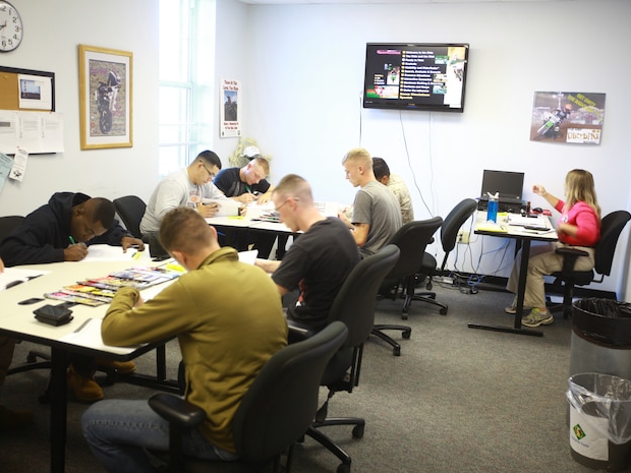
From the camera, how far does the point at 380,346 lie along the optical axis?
4.31 metres

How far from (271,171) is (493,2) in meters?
2.79

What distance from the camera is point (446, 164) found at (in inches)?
245

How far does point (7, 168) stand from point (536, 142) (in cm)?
448

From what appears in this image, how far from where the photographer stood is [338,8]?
637cm

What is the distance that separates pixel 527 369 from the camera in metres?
4.04

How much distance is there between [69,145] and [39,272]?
1.87 meters

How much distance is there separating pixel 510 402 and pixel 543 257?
171 cm

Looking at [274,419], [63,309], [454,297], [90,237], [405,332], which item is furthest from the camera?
[454,297]

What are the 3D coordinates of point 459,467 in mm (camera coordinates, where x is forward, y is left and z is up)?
(2826, -646, -1037)

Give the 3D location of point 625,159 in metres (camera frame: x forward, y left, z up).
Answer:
(5.69, -2.81, 0.70)

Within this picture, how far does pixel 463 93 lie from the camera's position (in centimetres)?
600

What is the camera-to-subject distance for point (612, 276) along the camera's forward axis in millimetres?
5813

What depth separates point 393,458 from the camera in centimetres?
288

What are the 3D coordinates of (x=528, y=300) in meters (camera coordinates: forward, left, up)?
(4.98, -1.69, -0.51)

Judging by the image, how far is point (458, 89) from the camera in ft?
19.6

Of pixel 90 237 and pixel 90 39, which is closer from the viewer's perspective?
pixel 90 237

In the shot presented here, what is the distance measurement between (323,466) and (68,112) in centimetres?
308

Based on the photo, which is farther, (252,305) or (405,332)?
(405,332)

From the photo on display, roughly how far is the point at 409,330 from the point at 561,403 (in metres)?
1.20

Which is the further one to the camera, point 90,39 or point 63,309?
point 90,39

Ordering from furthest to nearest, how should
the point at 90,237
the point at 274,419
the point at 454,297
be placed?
the point at 454,297 > the point at 90,237 > the point at 274,419

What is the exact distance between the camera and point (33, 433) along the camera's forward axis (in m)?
2.87
